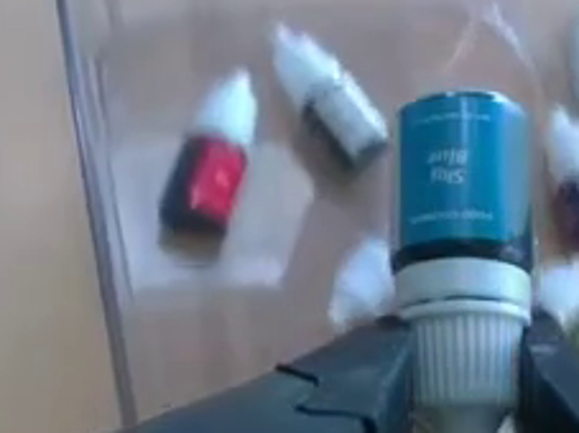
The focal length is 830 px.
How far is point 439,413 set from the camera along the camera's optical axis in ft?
0.310

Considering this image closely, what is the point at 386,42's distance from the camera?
0.270m

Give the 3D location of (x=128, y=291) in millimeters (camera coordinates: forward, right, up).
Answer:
(223, -41, -20)

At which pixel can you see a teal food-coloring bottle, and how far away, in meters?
[462,184], 0.101 meters

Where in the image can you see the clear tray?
(80, 138)

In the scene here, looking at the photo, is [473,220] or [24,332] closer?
[473,220]

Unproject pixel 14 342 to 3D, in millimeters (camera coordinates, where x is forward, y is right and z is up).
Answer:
(213, -67, -31)

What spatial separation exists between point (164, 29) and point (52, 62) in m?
0.034

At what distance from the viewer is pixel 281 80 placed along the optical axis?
0.256 meters

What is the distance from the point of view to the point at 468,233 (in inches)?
3.89

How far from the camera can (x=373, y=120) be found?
252 millimetres

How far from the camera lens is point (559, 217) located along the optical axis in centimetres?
25.7

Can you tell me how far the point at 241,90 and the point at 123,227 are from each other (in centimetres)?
5.5

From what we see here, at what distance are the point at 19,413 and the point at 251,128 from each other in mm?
99

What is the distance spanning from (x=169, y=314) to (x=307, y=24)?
0.344 ft

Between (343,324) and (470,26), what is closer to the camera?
(343,324)

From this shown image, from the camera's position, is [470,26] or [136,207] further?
[470,26]

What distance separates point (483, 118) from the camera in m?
0.103

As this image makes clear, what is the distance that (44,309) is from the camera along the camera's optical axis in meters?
0.217
